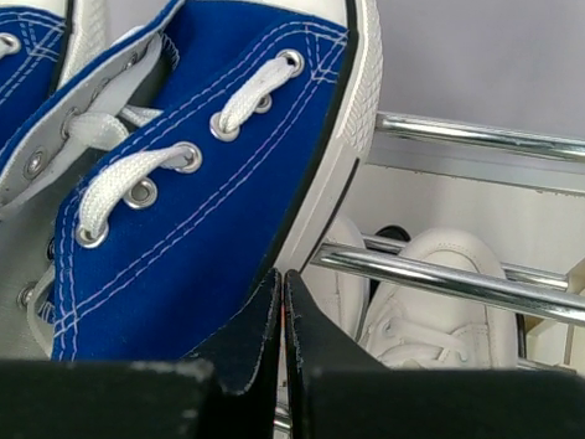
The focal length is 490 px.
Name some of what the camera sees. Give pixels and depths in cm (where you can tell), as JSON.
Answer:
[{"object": "white sneakers", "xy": [433, 299]}, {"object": "rod", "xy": [511, 144], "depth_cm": 17.5}]

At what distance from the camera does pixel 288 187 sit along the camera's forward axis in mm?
140

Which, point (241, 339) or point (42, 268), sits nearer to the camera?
point (241, 339)

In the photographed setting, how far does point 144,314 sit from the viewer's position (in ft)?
0.398

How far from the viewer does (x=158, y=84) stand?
159 mm

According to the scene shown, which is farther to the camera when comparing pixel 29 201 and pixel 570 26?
pixel 570 26

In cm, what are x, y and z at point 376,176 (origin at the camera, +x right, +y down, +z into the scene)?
(9.4, -4.8, 54.4)

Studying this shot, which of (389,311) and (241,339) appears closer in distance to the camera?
(241,339)

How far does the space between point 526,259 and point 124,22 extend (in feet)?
1.508

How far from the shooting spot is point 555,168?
0.492 metres

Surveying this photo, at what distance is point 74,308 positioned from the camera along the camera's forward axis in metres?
0.120

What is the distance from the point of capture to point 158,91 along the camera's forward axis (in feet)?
0.522

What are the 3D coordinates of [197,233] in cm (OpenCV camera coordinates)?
(-2.5, 0.4, 13.0)

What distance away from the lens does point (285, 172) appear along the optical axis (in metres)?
0.140

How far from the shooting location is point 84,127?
0.141 meters

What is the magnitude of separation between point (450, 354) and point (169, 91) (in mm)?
191

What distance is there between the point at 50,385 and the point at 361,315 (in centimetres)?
26.2

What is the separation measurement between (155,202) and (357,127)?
0.067 meters
